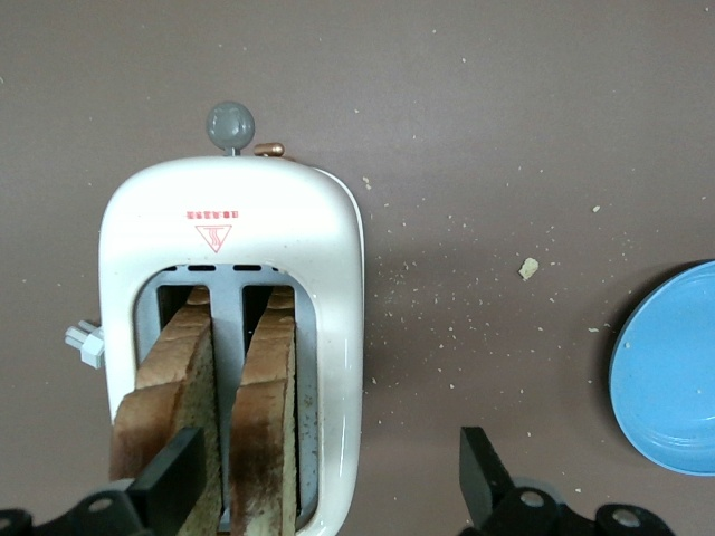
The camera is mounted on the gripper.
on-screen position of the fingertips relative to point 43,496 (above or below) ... above
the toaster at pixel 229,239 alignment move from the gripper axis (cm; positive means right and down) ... -5, -7
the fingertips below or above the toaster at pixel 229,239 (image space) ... below
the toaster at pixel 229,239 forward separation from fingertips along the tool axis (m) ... 0.04
